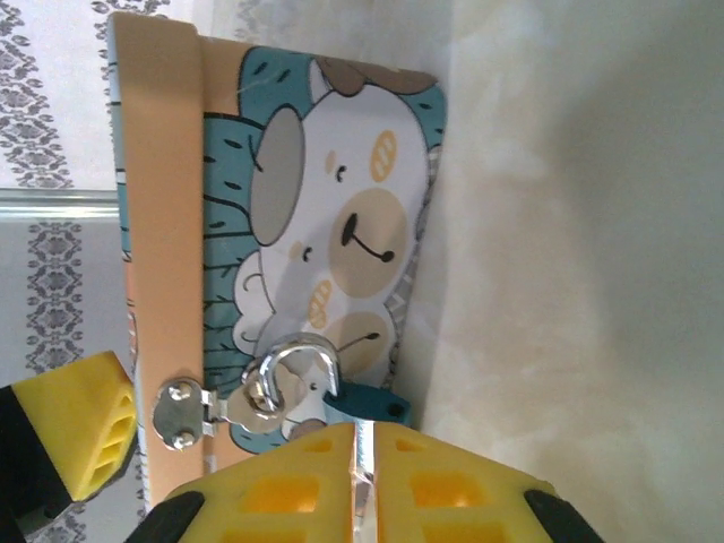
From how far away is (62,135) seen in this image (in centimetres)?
59.2

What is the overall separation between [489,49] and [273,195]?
0.185 feet

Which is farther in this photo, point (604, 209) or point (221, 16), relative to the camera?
point (221, 16)

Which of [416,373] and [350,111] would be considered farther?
[416,373]

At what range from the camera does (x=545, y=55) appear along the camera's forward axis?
0.082 m

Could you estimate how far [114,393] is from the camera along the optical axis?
0.559 feet

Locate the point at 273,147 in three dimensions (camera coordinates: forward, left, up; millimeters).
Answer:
(94, 19, 27)

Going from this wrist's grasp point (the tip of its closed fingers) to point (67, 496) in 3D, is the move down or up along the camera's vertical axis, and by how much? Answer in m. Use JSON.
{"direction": "down", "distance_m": 0.055}

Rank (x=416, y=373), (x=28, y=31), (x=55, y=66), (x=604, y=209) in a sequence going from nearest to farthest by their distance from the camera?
1. (x=604, y=209)
2. (x=416, y=373)
3. (x=28, y=31)
4. (x=55, y=66)

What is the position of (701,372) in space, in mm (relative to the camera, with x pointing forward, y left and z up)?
(61, -47, -13)

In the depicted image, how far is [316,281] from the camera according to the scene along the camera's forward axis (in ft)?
0.364

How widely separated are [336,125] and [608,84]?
5.3cm

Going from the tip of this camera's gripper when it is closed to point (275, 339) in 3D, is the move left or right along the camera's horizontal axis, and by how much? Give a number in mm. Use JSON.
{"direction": "left", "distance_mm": 23}

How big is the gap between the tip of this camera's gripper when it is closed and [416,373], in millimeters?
40

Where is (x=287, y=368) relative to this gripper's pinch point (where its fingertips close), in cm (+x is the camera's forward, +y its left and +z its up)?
(2.5, 2.0, 1.1)

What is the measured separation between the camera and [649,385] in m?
0.068

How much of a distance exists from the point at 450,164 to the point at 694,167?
56 mm

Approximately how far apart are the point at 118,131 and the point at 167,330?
0.138 ft

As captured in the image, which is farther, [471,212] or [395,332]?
[395,332]

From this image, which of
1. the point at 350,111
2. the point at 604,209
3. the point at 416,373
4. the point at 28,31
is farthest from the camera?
the point at 28,31

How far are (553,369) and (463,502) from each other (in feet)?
0.101

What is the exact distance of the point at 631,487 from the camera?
0.072m

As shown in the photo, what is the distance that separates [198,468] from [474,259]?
0.297ft

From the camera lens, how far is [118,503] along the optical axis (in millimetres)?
613

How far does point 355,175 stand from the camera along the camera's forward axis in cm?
10.5

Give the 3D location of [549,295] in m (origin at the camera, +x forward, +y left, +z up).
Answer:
(0.085, -0.036, -0.004)

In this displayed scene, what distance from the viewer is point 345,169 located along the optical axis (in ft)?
0.340
